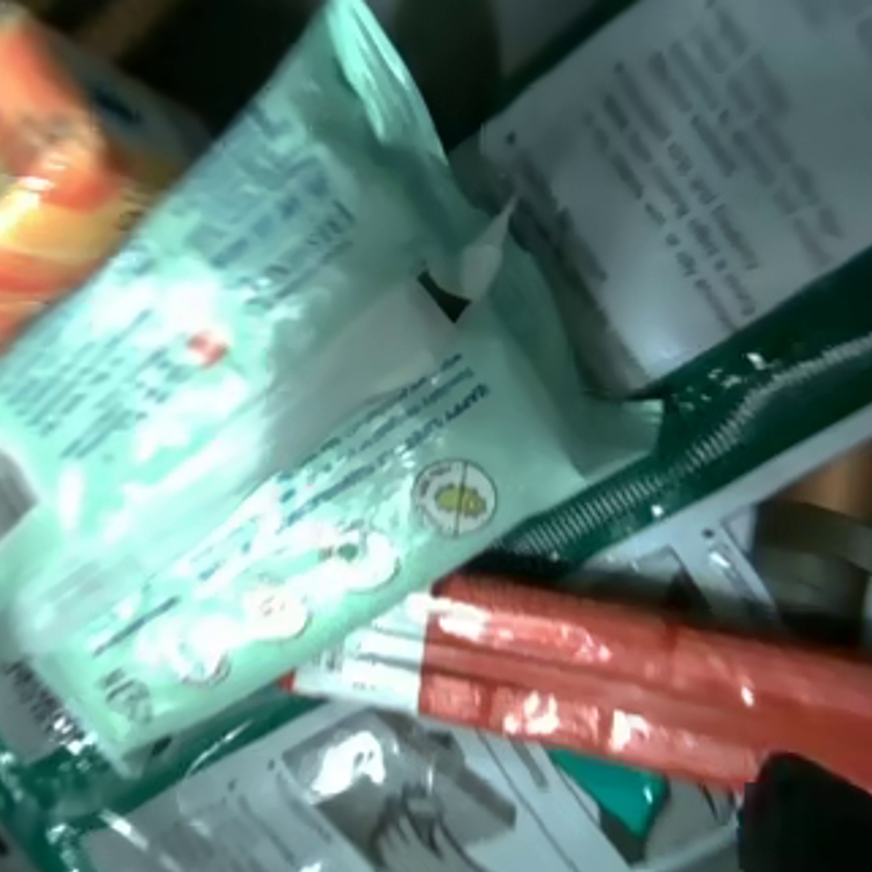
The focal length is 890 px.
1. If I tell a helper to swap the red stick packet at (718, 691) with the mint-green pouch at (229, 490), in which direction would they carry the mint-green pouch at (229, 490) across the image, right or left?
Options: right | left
right
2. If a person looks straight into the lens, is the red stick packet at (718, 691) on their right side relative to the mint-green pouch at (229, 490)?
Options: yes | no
no
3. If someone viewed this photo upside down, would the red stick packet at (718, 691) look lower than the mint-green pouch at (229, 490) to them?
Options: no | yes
no
